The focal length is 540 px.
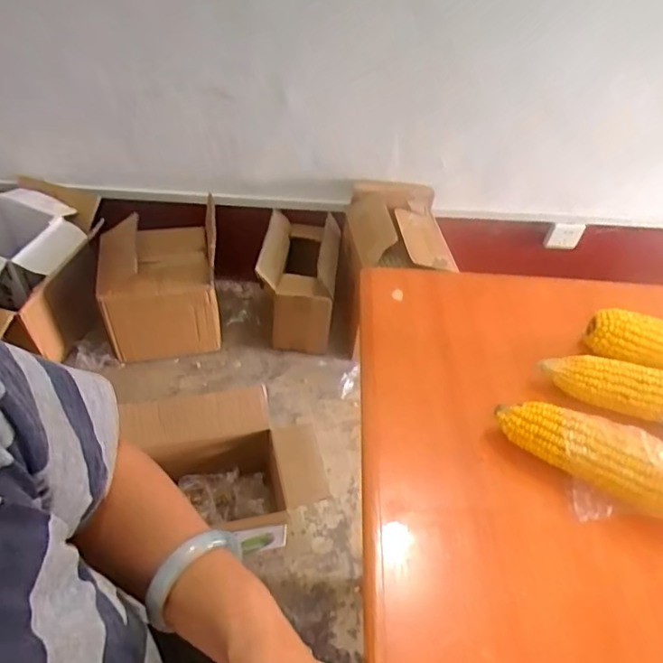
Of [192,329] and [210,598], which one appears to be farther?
[192,329]

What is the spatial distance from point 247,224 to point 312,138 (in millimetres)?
292

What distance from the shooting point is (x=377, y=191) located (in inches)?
52.17

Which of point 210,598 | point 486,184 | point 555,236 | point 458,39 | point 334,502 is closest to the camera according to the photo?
point 210,598

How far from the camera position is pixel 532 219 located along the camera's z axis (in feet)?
4.757

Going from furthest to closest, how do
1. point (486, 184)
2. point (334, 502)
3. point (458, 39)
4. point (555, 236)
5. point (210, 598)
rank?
1. point (555, 236)
2. point (486, 184)
3. point (334, 502)
4. point (458, 39)
5. point (210, 598)

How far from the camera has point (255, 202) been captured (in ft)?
4.575

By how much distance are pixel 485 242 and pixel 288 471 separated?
0.853 m

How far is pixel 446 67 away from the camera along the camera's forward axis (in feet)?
3.399

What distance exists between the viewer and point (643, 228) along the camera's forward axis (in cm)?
151.3

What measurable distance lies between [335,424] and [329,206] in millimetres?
554

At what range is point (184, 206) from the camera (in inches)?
55.19

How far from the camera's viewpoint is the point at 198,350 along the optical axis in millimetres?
1412

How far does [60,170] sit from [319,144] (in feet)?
2.113

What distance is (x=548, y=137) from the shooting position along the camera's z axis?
4.100 feet

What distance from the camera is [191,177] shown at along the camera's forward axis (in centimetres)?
134.4

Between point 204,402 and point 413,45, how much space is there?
2.511ft

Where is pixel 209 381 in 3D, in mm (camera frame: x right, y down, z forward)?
(-313, 128, 1377)

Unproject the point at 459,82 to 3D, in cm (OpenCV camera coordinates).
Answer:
(25.9, -50.4, 109.0)

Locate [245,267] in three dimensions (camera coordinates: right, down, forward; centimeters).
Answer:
(-24.9, -18.4, 155.1)

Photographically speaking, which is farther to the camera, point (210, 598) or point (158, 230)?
point (158, 230)

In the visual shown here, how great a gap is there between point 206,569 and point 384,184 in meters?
1.127
